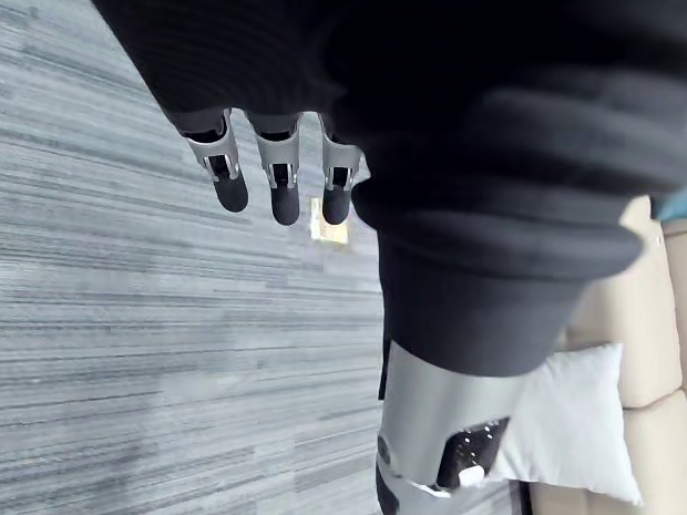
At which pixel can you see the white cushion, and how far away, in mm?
(575, 426), 900 mm

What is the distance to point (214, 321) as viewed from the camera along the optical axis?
57.9 cm

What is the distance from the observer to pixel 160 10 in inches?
2.56

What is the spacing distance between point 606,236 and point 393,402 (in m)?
0.060

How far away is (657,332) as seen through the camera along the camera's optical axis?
0.922 meters

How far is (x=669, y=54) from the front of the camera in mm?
45

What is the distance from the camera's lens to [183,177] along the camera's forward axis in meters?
0.586

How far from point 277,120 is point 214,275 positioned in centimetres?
51.9

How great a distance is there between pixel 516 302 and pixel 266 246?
0.623 metres

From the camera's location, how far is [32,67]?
1.608 ft

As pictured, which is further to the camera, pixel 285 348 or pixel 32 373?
pixel 285 348

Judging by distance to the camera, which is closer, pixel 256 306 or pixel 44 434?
pixel 44 434

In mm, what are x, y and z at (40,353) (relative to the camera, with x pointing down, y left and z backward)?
(126, 396, -444)

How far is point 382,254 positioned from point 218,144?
0.093m

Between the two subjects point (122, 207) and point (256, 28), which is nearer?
point (256, 28)

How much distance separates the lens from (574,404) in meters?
0.903

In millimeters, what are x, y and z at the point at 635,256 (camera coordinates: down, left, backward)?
(0, -59, -67)

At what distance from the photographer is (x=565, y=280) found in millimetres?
63
